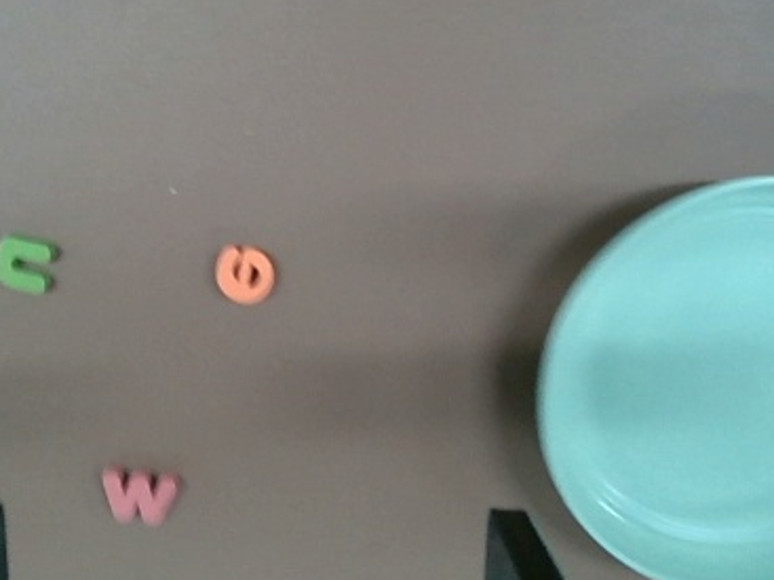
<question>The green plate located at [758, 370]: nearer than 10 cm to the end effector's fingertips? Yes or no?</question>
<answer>No</answer>
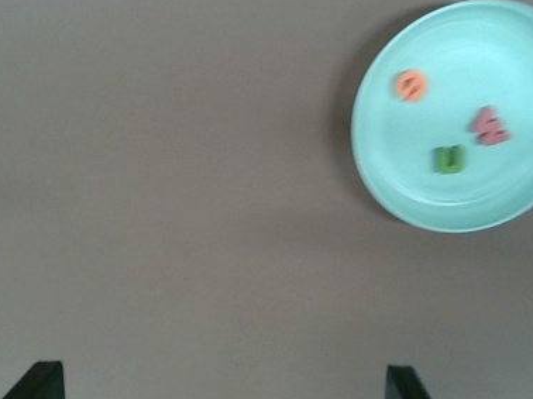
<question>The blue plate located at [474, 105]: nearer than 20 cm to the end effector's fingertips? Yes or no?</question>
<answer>No</answer>
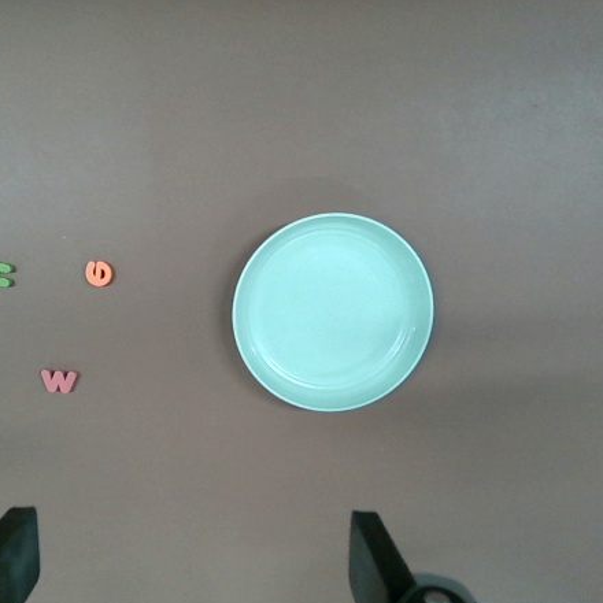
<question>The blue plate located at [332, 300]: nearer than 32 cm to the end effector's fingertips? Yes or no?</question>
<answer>No</answer>
